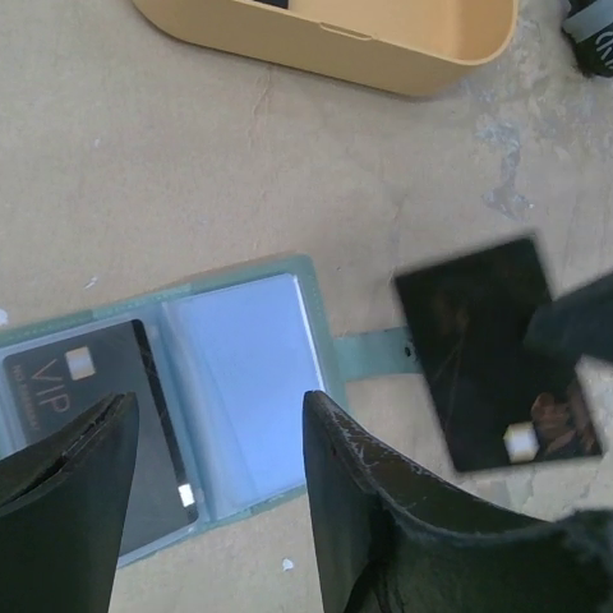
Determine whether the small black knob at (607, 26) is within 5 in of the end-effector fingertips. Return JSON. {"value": false}
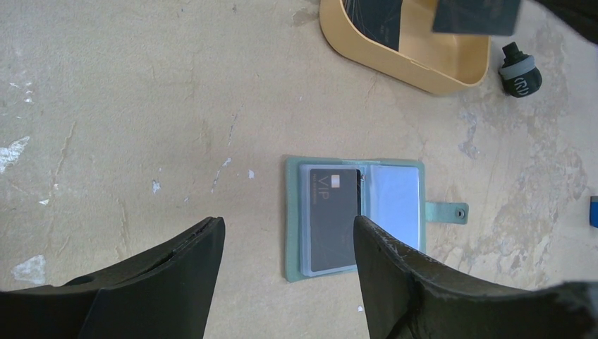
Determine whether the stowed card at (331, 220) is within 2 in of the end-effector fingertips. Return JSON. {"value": false}
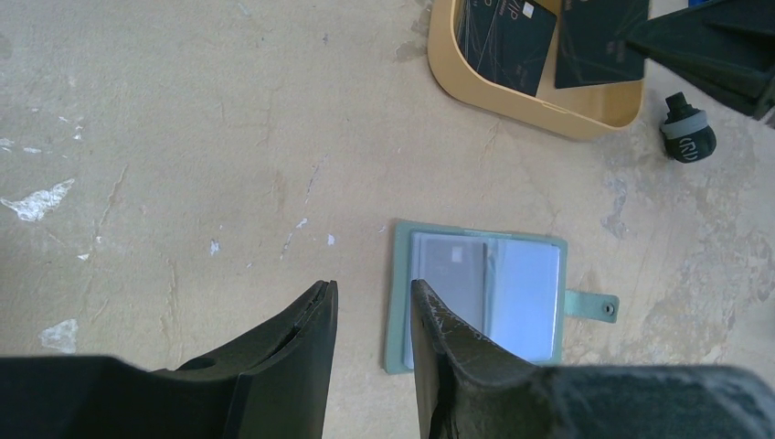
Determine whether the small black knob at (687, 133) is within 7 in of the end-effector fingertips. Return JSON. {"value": false}
